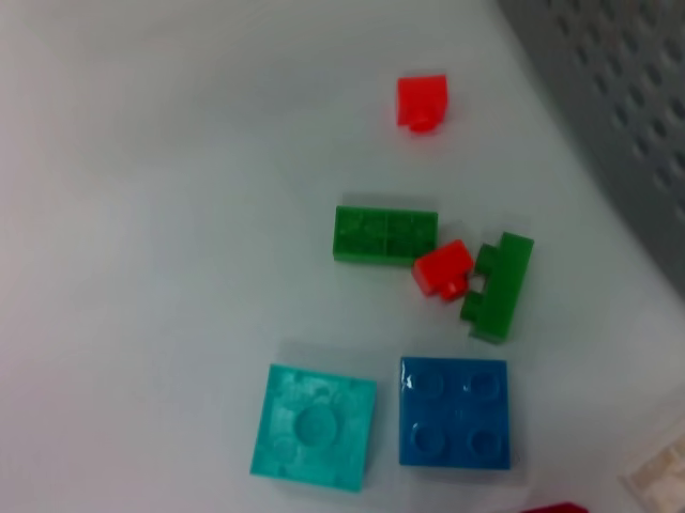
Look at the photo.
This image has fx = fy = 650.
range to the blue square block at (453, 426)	0.19 metres
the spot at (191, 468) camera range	0.19 metres
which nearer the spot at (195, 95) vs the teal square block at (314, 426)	the teal square block at (314, 426)
